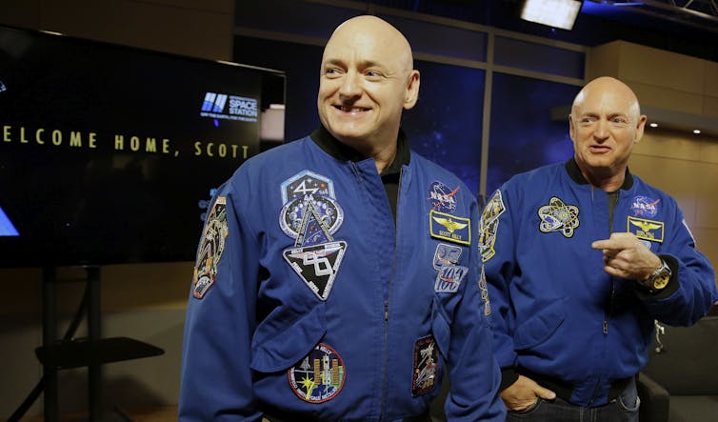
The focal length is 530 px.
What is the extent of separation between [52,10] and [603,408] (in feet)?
10.4

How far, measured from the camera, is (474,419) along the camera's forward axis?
4.13 feet

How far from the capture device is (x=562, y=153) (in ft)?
18.5

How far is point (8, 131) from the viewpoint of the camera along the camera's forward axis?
2.34 m

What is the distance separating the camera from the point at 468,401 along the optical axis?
1.28m

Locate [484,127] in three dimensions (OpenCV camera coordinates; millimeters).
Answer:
(1240, -830, 5273)

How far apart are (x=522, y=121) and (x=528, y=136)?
6.9 inches

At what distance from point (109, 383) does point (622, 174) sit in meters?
2.83

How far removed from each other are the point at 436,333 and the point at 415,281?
143 mm

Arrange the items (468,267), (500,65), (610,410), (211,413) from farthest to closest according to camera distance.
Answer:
1. (500,65)
2. (610,410)
3. (468,267)
4. (211,413)

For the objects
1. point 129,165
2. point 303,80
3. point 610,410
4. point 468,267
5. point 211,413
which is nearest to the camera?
point 211,413

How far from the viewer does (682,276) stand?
1.52 m

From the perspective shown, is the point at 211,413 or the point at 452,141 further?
the point at 452,141

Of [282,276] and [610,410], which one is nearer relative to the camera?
[282,276]

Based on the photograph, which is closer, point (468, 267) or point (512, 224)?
point (468, 267)

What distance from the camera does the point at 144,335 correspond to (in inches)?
121

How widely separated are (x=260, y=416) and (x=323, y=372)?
183 mm

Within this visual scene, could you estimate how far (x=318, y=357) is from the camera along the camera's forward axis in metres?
1.09

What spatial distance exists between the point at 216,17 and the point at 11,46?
1.20m

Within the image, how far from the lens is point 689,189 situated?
6.02 m

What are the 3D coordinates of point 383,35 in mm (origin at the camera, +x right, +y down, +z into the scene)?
(54, -386, 1174)

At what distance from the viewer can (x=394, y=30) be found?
1227 millimetres

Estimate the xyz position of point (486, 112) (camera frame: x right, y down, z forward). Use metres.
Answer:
(1.26, -0.97, 5.26)
